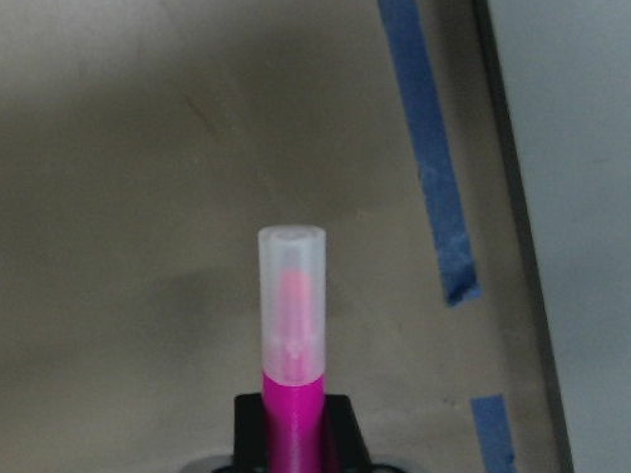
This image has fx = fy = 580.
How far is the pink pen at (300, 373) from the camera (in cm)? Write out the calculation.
Physical size ≈ 1.5 cm
Edge pixels: (264, 373), (323, 373)
Size in pixels = 323 − 264 = 59 px
Depth = focal length × physical size ÷ size in pixels = 580 × 1.5 ÷ 59 = 14.7 cm
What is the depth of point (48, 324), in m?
0.183
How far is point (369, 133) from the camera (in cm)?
16.8
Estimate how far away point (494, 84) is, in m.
0.161
